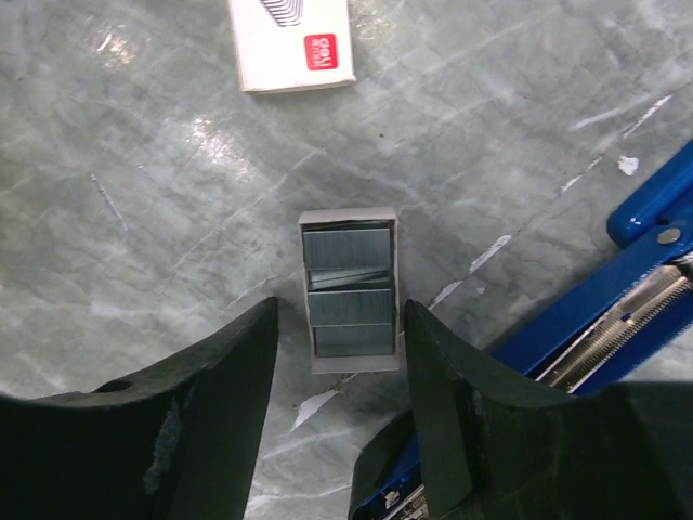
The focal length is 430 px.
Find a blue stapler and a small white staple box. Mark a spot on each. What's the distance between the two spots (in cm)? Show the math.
Blue stapler: pixel (631, 308), depth ~ 12.4 cm
Small white staple box: pixel (292, 42), depth ~ 10.9 cm
Difference across the image ~ 12.0 cm
Depth difference = 12.4 - 10.9 = 1.5 cm
Straight-line distance = sqrt(difference across the image**2 + depth difference**2) = sqrt(12.0**2 + 1.5**2) = 12.1 cm
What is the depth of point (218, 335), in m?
0.11
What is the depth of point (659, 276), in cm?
12.1
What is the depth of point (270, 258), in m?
0.15
